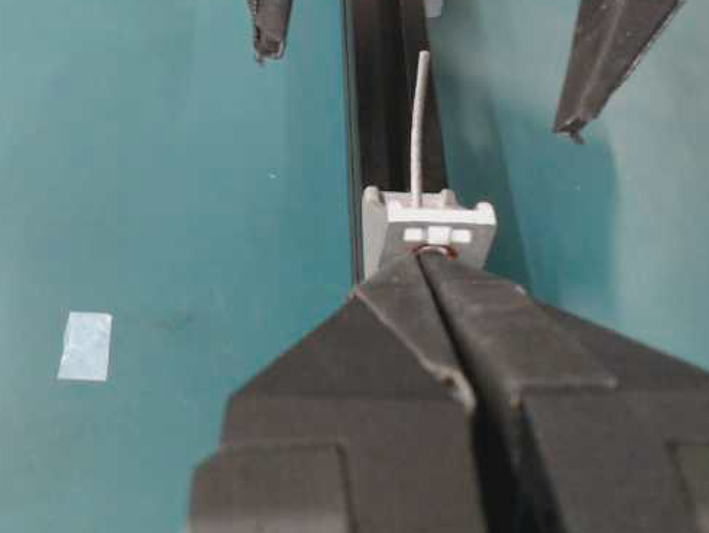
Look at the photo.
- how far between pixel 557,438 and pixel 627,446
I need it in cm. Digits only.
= 0.6
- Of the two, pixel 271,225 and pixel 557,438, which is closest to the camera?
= pixel 557,438
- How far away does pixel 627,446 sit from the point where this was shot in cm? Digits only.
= 7.9
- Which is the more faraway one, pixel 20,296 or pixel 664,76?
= pixel 664,76
